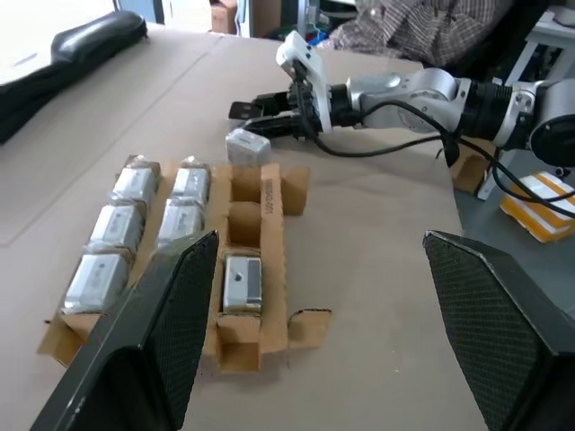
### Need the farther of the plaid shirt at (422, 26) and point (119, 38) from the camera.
the plaid shirt at (422, 26)

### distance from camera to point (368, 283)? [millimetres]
287 mm

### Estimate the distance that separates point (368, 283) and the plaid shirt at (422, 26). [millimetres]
811 mm

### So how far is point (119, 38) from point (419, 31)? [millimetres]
682 mm

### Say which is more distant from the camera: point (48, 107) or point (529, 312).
point (48, 107)

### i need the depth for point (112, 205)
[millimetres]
263 mm

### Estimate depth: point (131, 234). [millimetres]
251 mm

